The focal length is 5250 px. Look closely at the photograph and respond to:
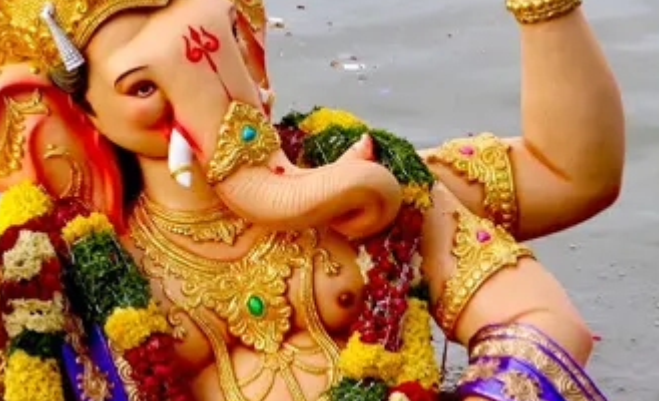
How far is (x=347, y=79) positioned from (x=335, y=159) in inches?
168

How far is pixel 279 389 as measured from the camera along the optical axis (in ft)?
28.7

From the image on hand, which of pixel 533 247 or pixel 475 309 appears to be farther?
pixel 533 247

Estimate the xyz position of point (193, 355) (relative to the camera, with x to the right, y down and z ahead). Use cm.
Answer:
(-23, 26, 883)

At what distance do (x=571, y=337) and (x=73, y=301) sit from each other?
0.84m

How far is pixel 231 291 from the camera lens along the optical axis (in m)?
8.74

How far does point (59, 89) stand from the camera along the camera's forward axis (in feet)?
28.4

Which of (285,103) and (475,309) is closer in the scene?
(475,309)

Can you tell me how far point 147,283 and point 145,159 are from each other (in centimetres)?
21

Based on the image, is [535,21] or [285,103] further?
[285,103]

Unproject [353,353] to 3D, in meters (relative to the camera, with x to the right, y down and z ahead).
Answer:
(0.04, 0.25, 8.64)

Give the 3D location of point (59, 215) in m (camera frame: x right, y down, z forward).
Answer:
(-0.45, 0.03, 8.81)

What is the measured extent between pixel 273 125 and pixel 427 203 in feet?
0.98

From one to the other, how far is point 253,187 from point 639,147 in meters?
4.00

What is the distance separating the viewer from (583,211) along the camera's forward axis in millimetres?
9024

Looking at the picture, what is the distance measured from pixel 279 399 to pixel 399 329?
9.3 inches

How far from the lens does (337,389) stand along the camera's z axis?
864cm

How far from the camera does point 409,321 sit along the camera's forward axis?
345 inches

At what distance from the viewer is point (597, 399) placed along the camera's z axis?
874 centimetres

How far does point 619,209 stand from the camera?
460 inches

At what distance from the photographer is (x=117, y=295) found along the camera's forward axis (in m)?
8.61
